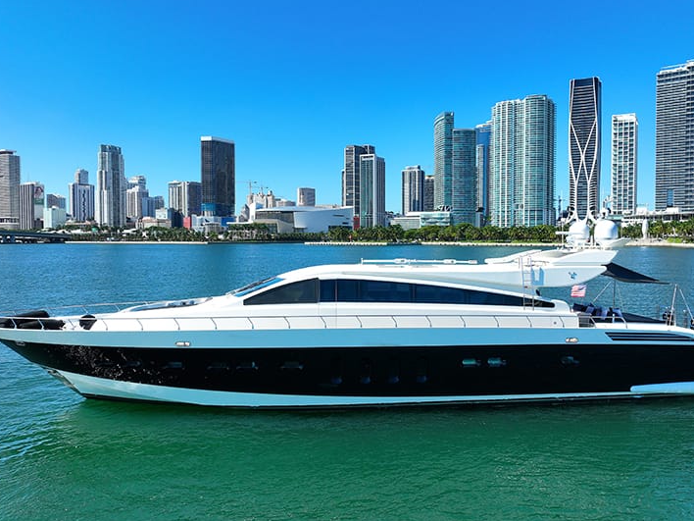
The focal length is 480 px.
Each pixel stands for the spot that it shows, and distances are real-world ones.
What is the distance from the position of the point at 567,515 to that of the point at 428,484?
2451 millimetres

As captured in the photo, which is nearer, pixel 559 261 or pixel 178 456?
pixel 178 456

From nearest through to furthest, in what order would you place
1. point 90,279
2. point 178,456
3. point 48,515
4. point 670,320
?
1. point 48,515
2. point 178,456
3. point 670,320
4. point 90,279

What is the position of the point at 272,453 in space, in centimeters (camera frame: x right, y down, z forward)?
(-156, 411, 1027)

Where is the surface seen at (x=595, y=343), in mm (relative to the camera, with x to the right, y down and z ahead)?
(6235, 2098, 11663)

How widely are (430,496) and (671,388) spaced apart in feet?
26.4

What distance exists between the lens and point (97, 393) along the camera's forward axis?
40.7ft

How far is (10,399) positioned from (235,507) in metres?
9.67

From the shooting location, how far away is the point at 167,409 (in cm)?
1226

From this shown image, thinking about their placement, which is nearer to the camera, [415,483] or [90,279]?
[415,483]

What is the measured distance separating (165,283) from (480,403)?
3942 centimetres

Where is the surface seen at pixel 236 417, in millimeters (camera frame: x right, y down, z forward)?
(-2670, 3834, 11837)

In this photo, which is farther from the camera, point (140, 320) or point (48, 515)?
point (140, 320)

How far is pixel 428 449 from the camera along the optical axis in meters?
10.3

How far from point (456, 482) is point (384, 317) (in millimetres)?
3963

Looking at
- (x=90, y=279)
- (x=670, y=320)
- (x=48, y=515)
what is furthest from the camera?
(x=90, y=279)

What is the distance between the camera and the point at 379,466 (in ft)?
31.9

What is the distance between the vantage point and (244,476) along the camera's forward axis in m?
9.51

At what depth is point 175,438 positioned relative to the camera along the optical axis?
1107cm

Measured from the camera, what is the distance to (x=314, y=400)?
11850 mm

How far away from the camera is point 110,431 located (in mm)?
11668

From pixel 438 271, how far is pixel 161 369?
7.28 meters

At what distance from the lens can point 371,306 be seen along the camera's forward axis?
11943mm
